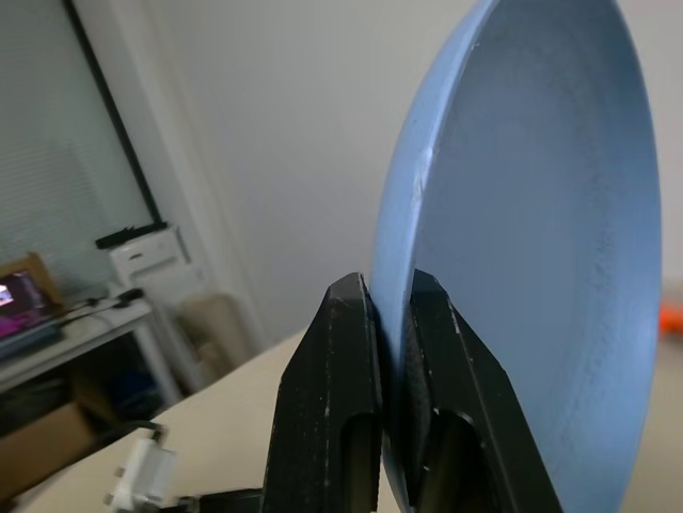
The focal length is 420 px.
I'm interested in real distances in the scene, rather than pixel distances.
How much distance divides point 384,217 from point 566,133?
0.120 metres

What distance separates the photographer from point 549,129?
0.152 meters

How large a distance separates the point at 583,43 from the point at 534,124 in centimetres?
3.2

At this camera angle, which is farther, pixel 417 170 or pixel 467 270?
pixel 467 270

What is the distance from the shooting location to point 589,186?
0.178 metres

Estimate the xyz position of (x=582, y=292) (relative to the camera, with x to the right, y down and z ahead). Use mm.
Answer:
(110, 16, 187)

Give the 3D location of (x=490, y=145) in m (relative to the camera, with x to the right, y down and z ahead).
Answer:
(0.047, -0.034, 0.129)

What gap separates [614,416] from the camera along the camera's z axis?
0.177m

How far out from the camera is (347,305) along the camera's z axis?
7.4cm

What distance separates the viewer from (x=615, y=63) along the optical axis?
0.154 meters

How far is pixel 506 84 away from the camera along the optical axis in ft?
0.419

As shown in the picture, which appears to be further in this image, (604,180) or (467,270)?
(604,180)

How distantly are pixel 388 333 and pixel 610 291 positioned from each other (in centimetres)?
16.6

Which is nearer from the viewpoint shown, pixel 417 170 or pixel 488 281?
pixel 417 170

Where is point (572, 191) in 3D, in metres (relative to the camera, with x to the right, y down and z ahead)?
(0.098, -0.027, 0.173)

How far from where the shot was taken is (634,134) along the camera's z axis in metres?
0.174

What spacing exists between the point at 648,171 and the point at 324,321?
0.181m

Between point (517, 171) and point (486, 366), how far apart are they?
98 mm

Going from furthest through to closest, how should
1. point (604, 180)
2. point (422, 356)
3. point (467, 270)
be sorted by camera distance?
point (604, 180), point (467, 270), point (422, 356)

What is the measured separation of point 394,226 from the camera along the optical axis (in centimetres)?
7.5

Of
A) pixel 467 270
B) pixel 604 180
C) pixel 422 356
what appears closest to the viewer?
pixel 422 356

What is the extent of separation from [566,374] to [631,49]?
0.129 metres

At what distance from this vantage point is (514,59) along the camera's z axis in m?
0.126
